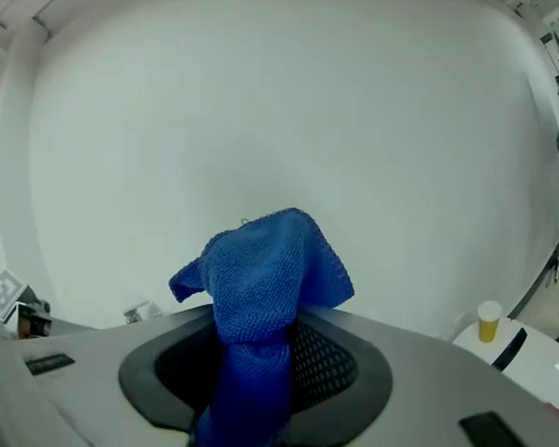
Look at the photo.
In camera coordinates, the spot at [399, 243] has a depth of 29.4 in.
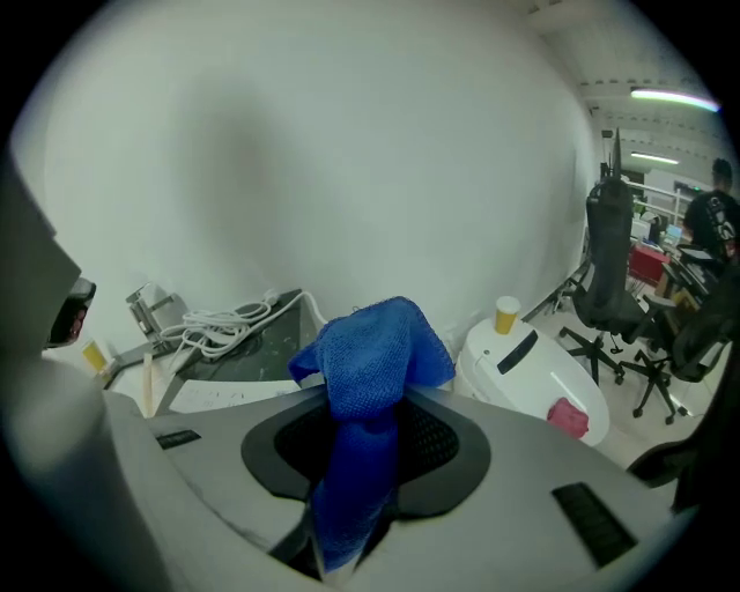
In camera coordinates, the limp blue microfibre cloth seen at [370, 369] has a depth of 3.2 in.
